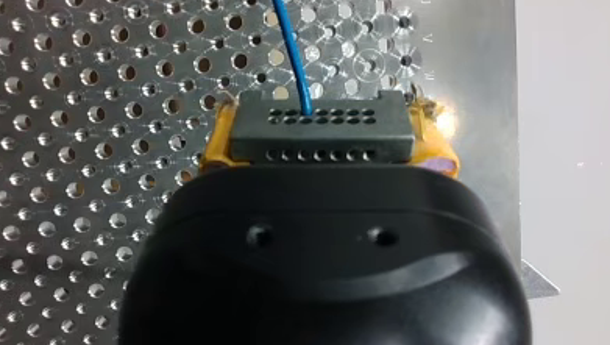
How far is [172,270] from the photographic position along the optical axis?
3.02 inches

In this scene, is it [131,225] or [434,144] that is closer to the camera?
[434,144]

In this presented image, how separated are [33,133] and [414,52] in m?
0.212

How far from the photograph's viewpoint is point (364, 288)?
2.72 inches

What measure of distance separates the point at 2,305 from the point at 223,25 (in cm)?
20.6

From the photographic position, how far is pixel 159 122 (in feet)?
0.845

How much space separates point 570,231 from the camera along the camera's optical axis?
0.297m

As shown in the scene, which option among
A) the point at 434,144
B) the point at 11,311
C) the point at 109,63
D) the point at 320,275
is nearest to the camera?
the point at 320,275

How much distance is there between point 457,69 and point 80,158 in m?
0.214

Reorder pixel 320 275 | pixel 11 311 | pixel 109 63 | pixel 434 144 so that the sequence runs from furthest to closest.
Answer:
1. pixel 11 311
2. pixel 109 63
3. pixel 434 144
4. pixel 320 275

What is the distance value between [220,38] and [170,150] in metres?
0.067

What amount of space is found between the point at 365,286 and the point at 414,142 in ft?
0.190

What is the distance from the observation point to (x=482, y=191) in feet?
0.901

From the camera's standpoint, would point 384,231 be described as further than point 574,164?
No

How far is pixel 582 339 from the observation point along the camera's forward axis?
1.043 ft

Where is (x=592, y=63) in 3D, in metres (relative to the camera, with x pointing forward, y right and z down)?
(0.271, 0.166, -0.063)

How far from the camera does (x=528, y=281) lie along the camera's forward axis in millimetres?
304

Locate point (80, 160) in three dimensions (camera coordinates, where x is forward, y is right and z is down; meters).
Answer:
(0.259, -0.124, -0.007)

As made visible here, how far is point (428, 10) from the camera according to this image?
0.832 feet

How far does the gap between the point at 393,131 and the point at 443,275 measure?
54 millimetres

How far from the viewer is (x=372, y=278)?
7.0 centimetres

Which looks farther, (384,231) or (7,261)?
(7,261)

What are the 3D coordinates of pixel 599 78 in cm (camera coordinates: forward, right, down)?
(27.4, 17.2, -5.5)
